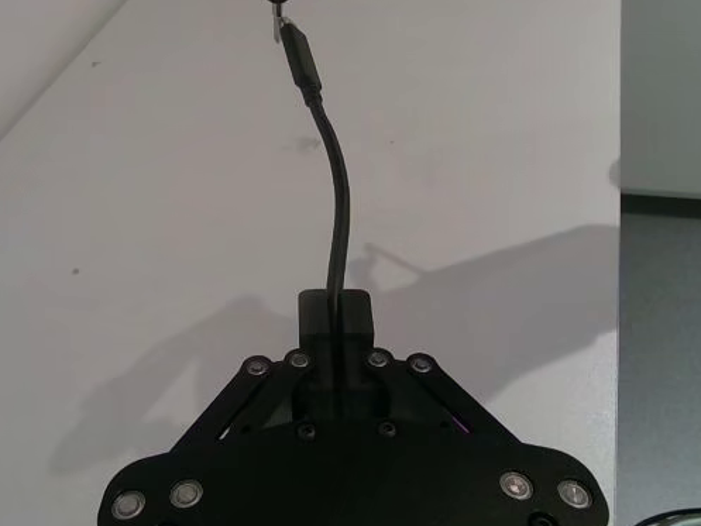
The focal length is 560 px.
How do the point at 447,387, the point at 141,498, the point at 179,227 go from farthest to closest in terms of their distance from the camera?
the point at 179,227
the point at 447,387
the point at 141,498

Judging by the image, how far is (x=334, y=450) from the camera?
0.116 metres

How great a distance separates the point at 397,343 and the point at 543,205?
131 millimetres

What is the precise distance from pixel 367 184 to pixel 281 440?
0.282m

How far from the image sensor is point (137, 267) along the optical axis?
0.370 m

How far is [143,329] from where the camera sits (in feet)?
1.111

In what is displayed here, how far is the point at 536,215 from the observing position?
1.136 feet

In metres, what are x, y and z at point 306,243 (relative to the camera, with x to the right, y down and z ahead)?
(-0.029, -0.013, 0.361)

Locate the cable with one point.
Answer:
[339,196]

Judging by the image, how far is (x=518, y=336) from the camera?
0.299 metres

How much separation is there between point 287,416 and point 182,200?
0.965ft

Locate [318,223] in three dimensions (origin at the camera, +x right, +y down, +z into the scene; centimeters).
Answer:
(-2.2, -2.6, 37.0)

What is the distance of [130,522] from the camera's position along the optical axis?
101 millimetres

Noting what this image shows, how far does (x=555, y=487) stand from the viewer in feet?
0.369

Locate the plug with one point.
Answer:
(298, 57)

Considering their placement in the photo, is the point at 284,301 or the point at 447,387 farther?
the point at 284,301

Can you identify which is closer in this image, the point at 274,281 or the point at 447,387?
the point at 447,387

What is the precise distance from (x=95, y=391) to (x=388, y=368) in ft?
0.742

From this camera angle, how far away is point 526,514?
10.6cm
